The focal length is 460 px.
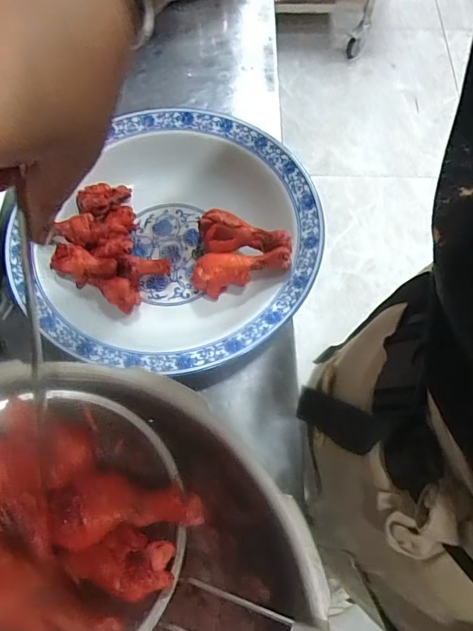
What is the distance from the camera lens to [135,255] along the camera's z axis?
21.84 inches

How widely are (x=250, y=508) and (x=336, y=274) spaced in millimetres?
1259

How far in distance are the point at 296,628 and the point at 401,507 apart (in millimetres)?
91

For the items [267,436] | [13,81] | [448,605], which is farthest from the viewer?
[267,436]

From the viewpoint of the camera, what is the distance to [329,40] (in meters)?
2.049

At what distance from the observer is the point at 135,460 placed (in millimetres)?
339

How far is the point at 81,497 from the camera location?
29.7 cm

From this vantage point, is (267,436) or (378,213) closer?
(267,436)

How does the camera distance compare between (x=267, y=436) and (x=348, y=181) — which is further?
(x=348, y=181)

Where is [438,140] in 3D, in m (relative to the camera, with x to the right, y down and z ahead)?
(0.819, -0.711, 1.908)

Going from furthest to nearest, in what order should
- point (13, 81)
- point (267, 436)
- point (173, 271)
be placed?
point (173, 271), point (267, 436), point (13, 81)

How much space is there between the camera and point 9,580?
25.5 centimetres

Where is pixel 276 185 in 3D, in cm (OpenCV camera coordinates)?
(4.8, -15.6, 55.7)

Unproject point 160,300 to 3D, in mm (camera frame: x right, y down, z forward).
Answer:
(-89, -18, 542)

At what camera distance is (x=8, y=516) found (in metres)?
0.281

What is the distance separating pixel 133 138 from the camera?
1.878 ft

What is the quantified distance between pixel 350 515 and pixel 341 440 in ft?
0.177

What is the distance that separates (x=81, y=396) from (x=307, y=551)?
0.185 m

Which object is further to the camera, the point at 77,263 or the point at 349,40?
the point at 349,40

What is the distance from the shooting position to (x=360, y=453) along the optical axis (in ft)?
1.018

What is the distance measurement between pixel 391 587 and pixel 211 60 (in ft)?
2.519

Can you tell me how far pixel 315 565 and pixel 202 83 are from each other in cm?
70.0

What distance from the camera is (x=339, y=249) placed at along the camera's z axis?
1.567 meters
